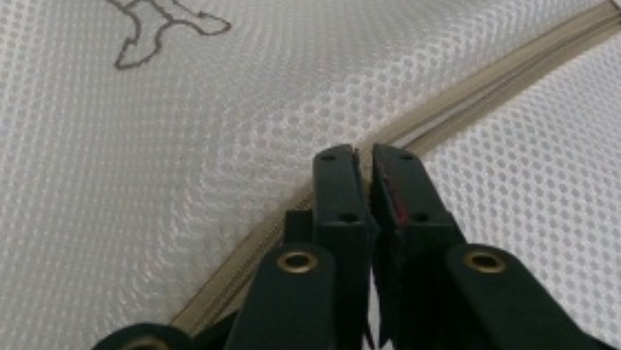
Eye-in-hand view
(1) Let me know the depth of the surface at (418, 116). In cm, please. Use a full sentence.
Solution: The surface at (418, 116) appears at a camera distance of 14.0 centimeters.
